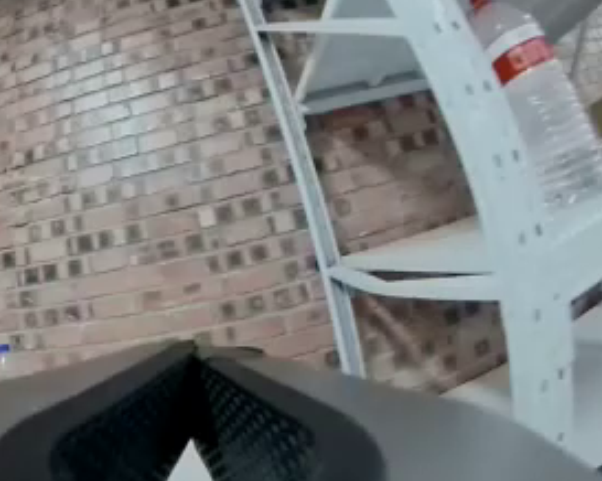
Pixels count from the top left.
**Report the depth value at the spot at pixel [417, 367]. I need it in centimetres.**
Approx. 92.5 centimetres

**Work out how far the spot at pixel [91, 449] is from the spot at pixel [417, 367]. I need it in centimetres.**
Approx. 98.6 centimetres

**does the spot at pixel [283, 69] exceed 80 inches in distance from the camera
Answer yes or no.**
No

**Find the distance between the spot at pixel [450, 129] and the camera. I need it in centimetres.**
Approx. 29.2 centimetres

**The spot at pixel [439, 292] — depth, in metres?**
Approx. 0.397 metres

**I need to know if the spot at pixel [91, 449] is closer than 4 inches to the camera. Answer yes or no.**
Yes

